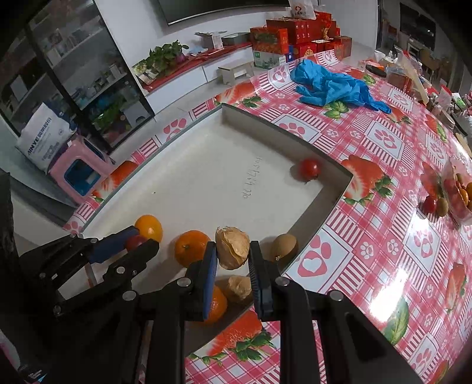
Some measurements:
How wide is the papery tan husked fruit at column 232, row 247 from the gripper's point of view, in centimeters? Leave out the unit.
2.0
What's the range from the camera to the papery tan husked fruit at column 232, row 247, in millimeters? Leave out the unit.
105
